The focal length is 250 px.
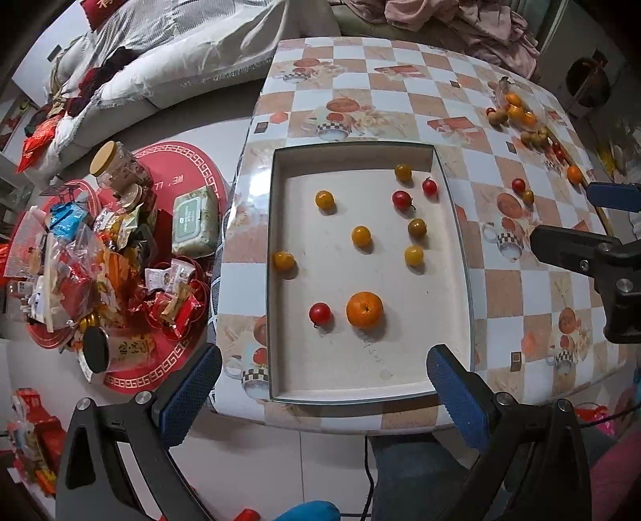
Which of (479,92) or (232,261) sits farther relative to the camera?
(479,92)

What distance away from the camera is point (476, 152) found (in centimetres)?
29.9

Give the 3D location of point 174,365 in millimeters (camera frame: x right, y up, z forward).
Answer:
(-342, -210, 464)

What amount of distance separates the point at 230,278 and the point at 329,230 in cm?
13.3

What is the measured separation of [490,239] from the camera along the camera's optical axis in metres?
0.271

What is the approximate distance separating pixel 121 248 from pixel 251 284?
0.411 m

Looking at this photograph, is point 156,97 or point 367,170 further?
point 156,97

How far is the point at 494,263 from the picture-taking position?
0.265 m

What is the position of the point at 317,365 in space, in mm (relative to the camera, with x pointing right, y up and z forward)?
(-6, -98, 252)

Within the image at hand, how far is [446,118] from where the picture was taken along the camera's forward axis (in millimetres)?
315

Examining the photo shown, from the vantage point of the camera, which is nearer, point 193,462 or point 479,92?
point 479,92

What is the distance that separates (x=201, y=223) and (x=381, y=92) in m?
0.427

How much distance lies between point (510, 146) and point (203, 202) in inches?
24.25

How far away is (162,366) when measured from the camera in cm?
46.5

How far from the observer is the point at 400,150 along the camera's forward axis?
0.922ft

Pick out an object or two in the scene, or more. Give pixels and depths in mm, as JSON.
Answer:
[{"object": "checkered table", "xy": [360, 104], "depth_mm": 330}, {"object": "mandarin", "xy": [364, 309], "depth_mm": 230}, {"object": "white tray", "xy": [460, 257], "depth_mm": 240}]

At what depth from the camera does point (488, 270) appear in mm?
264

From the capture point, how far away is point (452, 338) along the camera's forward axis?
0.247 m
